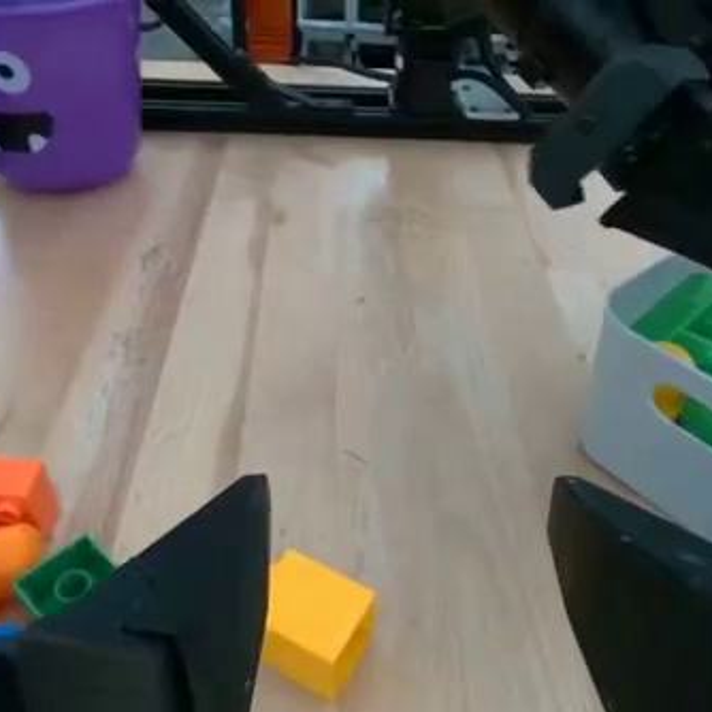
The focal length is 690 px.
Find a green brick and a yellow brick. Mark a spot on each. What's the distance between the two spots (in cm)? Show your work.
Green brick: at (56, 585), depth ~ 24.9 cm
Yellow brick: at (320, 606), depth ~ 23.6 cm
Difference across the image ~ 9.6 cm
Depth difference = 24.9 - 23.6 = 1.3 cm
Straight-line distance = sqrt(difference across the image**2 + depth difference**2) = sqrt(9.6**2 + 1.3**2) = 9.7 cm
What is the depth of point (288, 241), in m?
0.467
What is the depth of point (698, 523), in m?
0.295
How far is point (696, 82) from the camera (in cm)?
21.4
